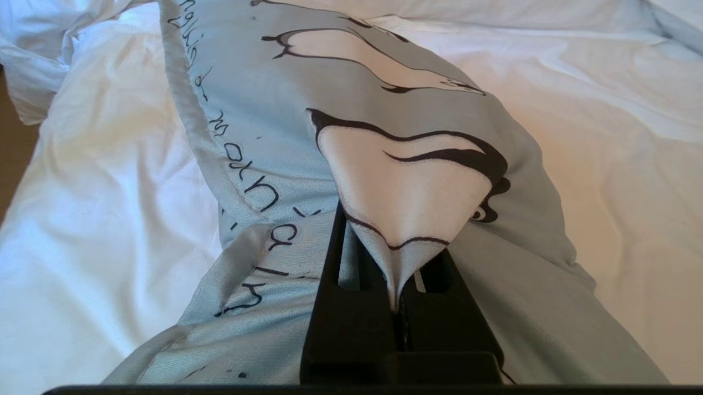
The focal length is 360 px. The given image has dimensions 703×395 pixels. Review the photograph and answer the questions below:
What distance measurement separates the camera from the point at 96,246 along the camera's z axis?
36.9 cm

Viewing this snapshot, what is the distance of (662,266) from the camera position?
0.365 m

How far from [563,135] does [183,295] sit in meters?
0.503

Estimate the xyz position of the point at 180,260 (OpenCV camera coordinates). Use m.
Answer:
(-0.172, 0.063, 0.361)

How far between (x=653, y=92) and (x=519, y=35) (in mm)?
222

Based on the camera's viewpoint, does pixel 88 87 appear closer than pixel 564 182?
No

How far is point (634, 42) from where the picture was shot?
2.009 ft

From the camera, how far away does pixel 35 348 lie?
12.29 inches

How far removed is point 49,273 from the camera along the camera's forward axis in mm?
354

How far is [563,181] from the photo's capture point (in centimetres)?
43.5

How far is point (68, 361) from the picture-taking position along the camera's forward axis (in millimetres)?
304

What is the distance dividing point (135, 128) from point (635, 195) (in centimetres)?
63.5

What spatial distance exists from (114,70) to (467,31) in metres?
0.582

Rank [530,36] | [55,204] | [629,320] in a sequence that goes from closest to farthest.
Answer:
[629,320] < [55,204] < [530,36]

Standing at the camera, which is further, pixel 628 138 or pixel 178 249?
pixel 628 138

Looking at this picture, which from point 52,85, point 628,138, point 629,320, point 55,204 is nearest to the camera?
point 629,320

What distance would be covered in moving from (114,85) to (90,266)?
311 mm

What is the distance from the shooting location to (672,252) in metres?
0.375

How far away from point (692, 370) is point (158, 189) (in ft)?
1.813

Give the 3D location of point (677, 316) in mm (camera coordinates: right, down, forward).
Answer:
(309, 113, 334)

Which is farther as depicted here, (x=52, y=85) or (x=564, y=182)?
(x=52, y=85)

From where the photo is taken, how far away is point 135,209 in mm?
396

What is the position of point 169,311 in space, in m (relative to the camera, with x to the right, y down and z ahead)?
(-0.167, 0.105, 0.329)
